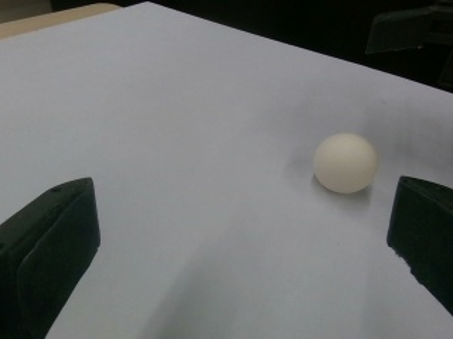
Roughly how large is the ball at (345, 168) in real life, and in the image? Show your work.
Real size ≈ 3.8 cm
Edges: (345, 133), (345, 192)
Apparent size = 192 − 133 = 59 px
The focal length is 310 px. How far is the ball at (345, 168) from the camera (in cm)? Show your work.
Distance = focal length × real size ÷ apparent size = 310 × 3.8 ÷ 59 = 20.0 cm
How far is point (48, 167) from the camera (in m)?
0.20
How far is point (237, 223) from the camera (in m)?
0.19
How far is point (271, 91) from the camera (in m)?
0.32
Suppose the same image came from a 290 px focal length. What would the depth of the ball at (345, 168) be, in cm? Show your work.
Distance = focal length × real size ÷ apparent size = 290 × 3.8 ÷ 59 = 18.7 cm
